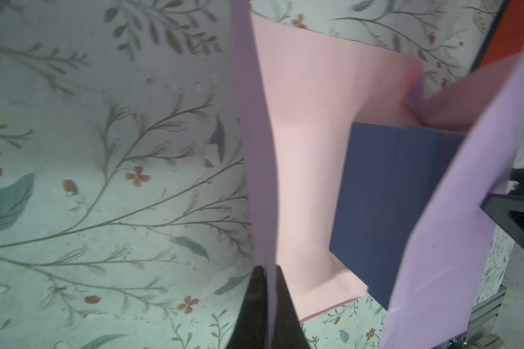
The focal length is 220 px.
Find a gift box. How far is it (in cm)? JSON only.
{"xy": [389, 204], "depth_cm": 16.3}
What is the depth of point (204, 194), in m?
0.154
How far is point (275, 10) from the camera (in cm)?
14.8
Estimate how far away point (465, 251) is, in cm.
18.5
